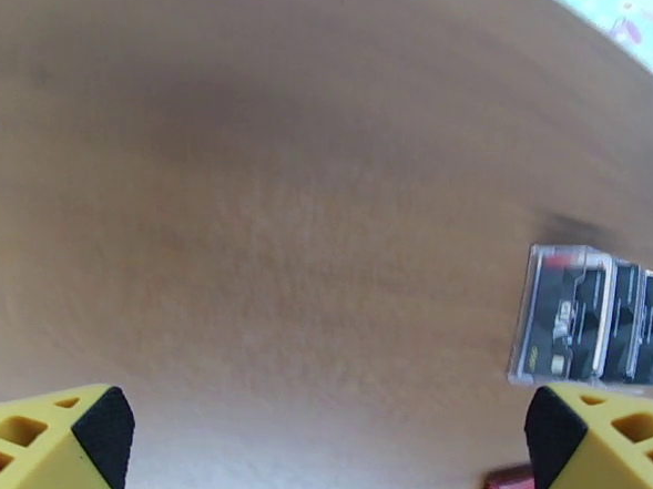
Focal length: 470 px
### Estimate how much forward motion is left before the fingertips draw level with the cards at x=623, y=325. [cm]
Around 14.8 centimeters to go.

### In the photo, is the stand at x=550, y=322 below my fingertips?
No.

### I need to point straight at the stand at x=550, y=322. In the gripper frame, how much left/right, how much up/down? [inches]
Shift 6.2 inches to the right and 6.0 inches down.

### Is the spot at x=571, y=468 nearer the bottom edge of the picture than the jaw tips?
Yes.

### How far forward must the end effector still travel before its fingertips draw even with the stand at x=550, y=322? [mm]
170 millimeters.

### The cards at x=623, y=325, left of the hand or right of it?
Confirmed: right.

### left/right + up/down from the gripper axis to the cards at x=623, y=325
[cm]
In the gripper frame, pointing the fingers straight at the cards at x=623, y=325 calls for a shift of 21.4 centimeters to the right and 14.5 centimeters down.

